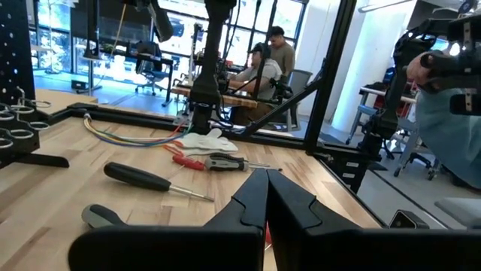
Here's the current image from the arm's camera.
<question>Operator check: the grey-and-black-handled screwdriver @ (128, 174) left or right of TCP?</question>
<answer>left</answer>
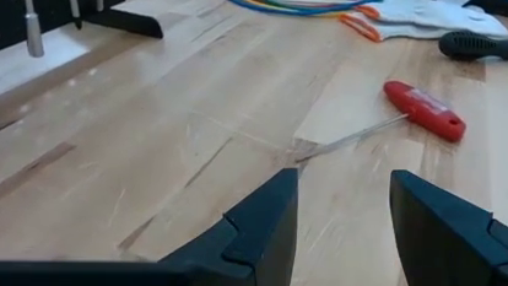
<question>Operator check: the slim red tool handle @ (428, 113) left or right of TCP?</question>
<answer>right</answer>
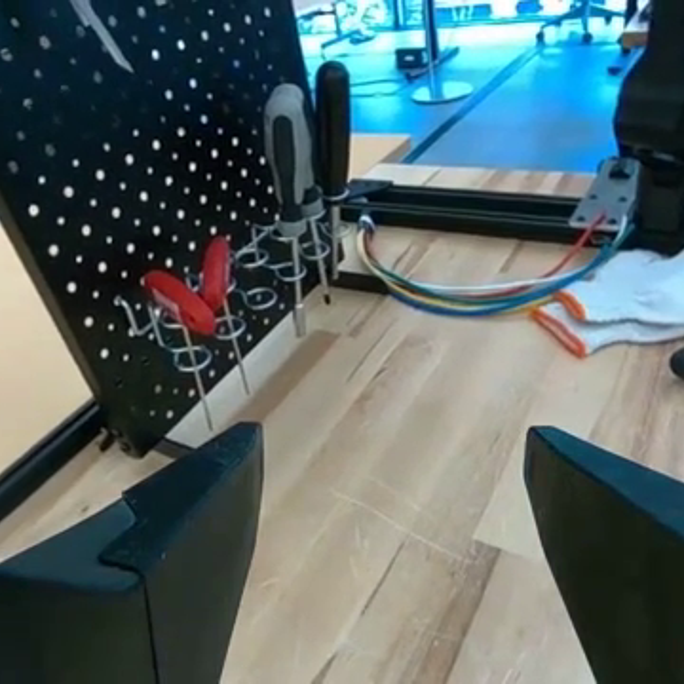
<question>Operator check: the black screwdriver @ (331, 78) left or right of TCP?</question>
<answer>left</answer>
